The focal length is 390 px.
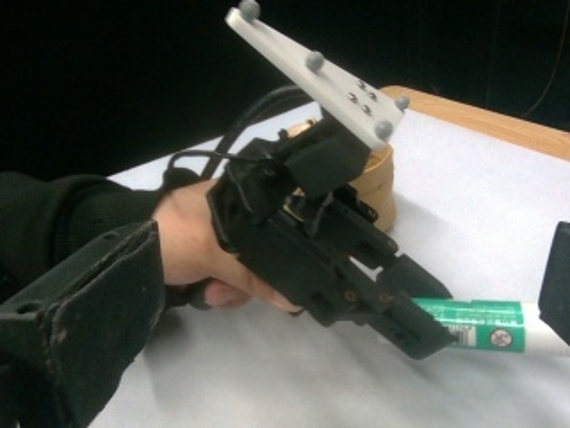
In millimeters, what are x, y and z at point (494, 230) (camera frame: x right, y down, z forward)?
(175, 14, 311)

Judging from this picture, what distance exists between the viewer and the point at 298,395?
0.231 m

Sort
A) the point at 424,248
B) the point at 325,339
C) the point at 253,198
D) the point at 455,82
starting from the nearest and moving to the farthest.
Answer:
the point at 253,198
the point at 325,339
the point at 424,248
the point at 455,82

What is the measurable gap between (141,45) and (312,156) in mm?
701

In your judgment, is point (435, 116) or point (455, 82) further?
point (455, 82)

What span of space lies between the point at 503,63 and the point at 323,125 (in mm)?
1524

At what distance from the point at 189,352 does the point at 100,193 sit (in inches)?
4.96

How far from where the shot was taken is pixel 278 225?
0.542 ft

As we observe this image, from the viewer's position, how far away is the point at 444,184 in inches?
14.84

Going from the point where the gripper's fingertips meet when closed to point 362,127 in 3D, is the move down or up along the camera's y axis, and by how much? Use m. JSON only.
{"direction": "up", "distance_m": 0.038}

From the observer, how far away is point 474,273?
10.96 inches

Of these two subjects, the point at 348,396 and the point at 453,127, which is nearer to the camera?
the point at 348,396

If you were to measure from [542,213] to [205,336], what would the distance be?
293 mm

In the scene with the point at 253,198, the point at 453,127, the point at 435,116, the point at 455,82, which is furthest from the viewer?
the point at 455,82

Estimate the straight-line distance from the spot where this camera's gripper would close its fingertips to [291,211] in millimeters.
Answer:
64

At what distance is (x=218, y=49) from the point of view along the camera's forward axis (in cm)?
80.7

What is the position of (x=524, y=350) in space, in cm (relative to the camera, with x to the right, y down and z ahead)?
(11.5, 6.6, 17.8)

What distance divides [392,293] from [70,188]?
0.187 meters

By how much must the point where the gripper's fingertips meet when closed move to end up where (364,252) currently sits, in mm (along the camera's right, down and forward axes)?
(29, 15, 108)

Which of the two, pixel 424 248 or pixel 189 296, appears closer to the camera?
pixel 189 296

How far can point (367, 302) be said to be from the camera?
17.3 centimetres

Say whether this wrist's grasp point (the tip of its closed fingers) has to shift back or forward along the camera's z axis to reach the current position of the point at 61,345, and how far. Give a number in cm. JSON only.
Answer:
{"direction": "back", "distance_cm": 5.4}

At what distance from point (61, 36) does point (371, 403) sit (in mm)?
737

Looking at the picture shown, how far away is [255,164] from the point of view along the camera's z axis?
0.174 meters

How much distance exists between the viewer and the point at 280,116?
608mm

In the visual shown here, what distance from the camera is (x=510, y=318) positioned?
0.179m

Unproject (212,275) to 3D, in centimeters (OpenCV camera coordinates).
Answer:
(-3.6, 3.1, 19.9)
